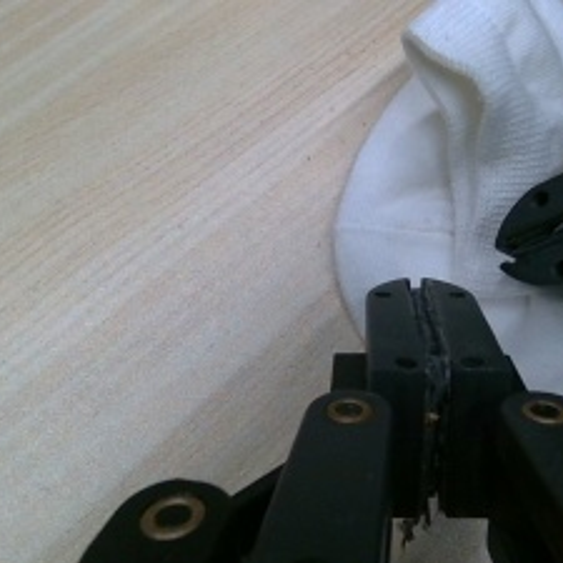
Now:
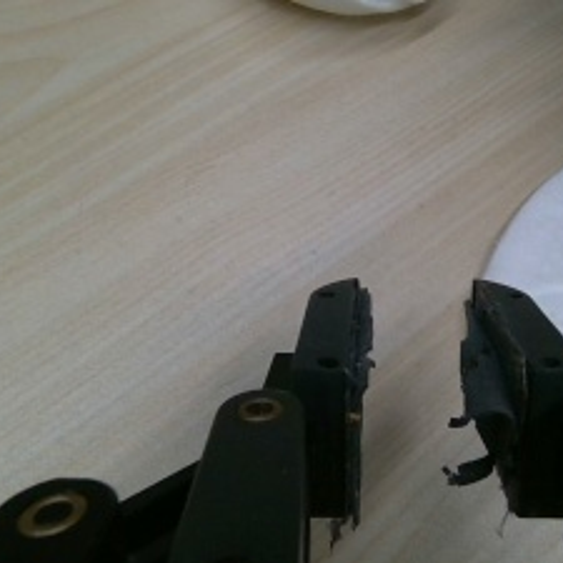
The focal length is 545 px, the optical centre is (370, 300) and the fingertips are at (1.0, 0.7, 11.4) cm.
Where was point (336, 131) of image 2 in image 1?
[206, 80]
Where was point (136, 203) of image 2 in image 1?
out of view
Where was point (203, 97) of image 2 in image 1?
[46, 55]
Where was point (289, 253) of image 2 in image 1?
[149, 231]
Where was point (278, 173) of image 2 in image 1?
[137, 137]
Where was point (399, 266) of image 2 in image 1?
[283, 232]
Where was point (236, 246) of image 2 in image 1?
[87, 228]
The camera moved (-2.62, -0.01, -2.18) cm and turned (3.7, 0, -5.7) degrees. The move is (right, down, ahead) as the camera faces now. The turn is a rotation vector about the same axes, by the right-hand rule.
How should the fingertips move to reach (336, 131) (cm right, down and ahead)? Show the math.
Match in image 1: (206, 80)
Lens distortion: small
Without the rotation = (206, 80) rotated by (-3.7, 0, 5.7) degrees = (230, 105)
Disparity in x = 230 − 336 = -106 px
Pixels from centre = 230 − 370 = -140 px
Depth = (focal length × move right − pixels from centre × move ahead) ÷ disparity = (545 × (-2.62) − (-140) × (-2.18)) ÷ (-106) = (-1427.9 − 305.2) ÷ (-106) = -1733.1 ÷ (-106) = 16.3 cm
Right of the camera = (x − centre x) × depth ÷ focal length = (336 − 370) × 16.3 ÷ 545 = -1.0 cm
Down from the camera = (y − centre y) × depth ÷ focal length = (131 − 300) × 16.3 ÷ 545 = -5.1 cm
Offset = (right, down, depth) − fingertips = (-1.0, -5.1, 16.3) − (1.0, 0.7, 11.4) = (-2.0, -5.8, 4.9) cm
Between the fingers? no
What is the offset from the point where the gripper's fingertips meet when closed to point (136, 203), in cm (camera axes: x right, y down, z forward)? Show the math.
Match in image 1: out of view, so can't triangulate
Estimated depth ≈ 14.4 cm
Right of the camera = (x − centre x) × depth ÷ focal length = (136 − 370) × 14.4 ÷ 545 = -6.2 cm
Down from the camera = (y − centre y) × depth ÷ focal length = (203 − 300) × 14.4 ÷ 545 = -2.6 cm
Offset = (right, down, depth) − fingertips = (-6.2, -2.6, 14.4) − (1.0, 0.7, 11.4) = (-7.2, -3.3, 3.0) cm
Between the fingers? no
